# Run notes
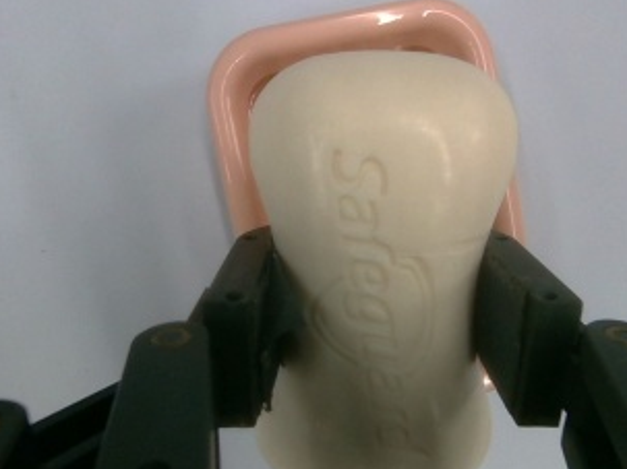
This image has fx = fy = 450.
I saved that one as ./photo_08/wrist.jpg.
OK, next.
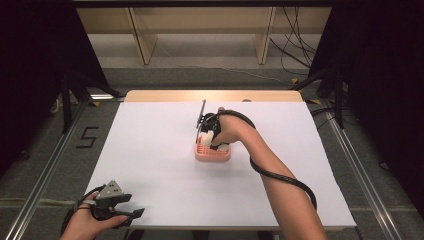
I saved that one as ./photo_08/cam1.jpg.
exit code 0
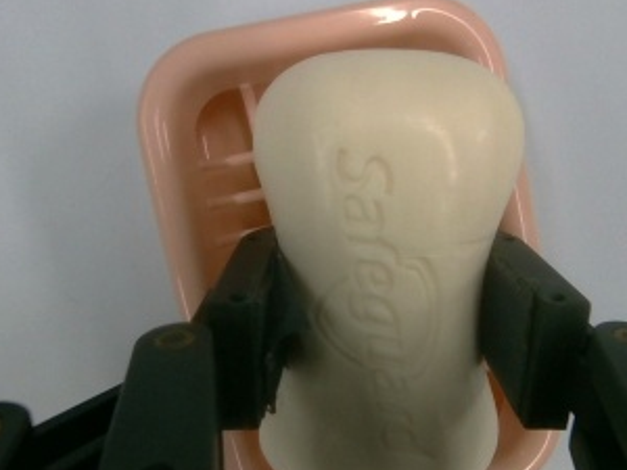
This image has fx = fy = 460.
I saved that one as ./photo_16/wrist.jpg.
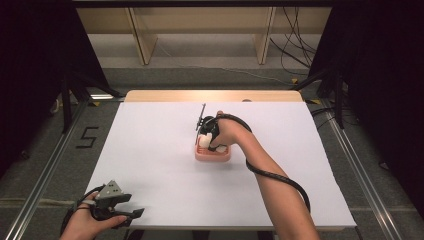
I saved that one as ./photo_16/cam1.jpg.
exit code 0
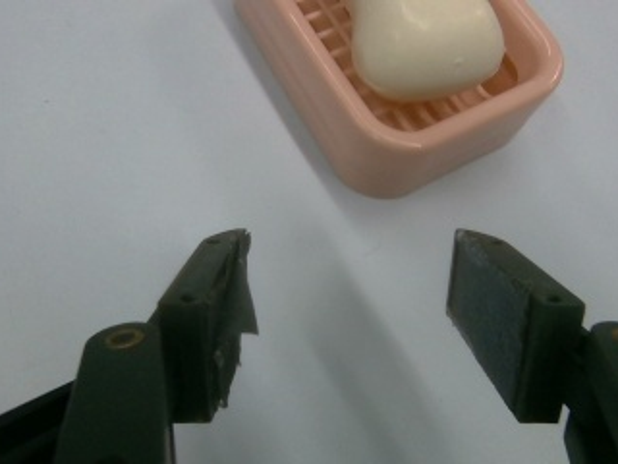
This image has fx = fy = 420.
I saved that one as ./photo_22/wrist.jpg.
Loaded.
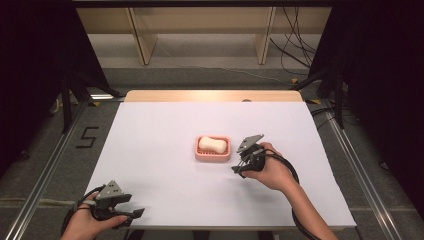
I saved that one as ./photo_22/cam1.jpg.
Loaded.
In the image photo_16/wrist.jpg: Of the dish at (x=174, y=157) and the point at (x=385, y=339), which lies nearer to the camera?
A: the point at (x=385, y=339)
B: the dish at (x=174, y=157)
A
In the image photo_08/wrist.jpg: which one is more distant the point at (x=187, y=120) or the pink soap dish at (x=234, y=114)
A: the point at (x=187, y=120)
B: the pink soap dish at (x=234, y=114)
A
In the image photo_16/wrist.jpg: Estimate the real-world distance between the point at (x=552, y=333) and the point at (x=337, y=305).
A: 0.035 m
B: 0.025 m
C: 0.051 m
A
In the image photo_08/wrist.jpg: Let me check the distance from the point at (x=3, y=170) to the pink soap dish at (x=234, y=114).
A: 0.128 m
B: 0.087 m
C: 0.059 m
B
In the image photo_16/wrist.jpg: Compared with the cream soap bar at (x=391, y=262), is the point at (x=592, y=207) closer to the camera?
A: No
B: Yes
A
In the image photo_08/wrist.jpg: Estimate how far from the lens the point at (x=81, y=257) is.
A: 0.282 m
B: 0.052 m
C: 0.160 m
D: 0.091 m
C
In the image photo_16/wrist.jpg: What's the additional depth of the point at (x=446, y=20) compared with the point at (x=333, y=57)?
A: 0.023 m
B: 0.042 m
A
